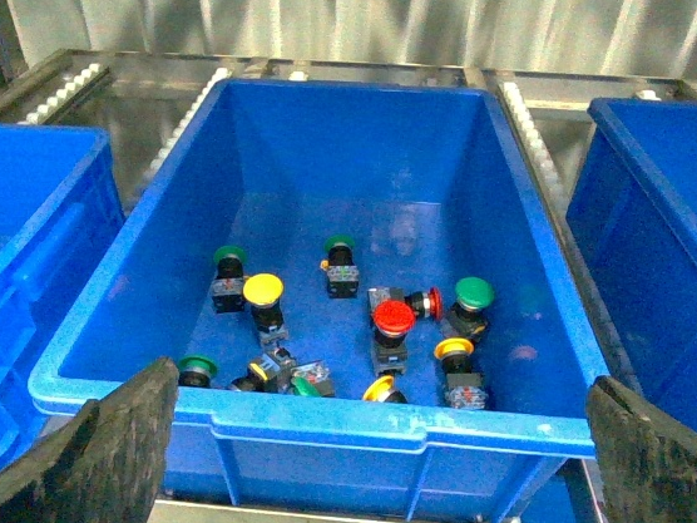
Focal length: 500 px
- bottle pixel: Not in the image
- the red button at x=393, y=317 depth: 481 mm
- point x=494, y=388 observed depth: 465 mm
- yellow button pixel: x=262, y=291
